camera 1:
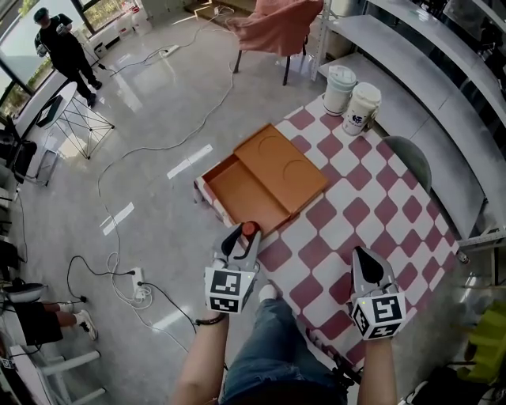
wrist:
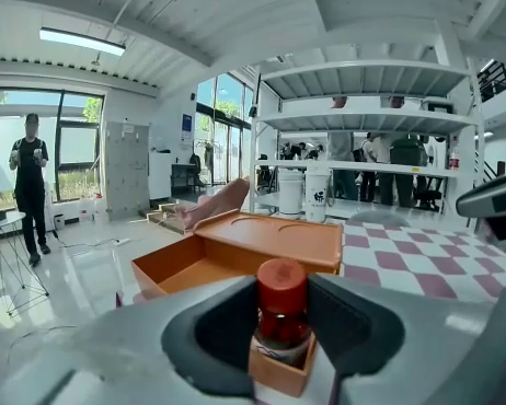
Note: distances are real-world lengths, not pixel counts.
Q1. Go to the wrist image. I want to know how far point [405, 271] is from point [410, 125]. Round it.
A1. ~1.5 m

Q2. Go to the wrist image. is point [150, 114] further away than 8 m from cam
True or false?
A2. False

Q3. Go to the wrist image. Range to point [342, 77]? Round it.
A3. ~1.1 m

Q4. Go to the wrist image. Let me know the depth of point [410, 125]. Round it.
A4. ~1.0 m

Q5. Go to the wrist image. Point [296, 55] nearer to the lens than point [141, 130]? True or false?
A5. False

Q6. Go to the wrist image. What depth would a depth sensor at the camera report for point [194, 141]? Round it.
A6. ~4.3 m

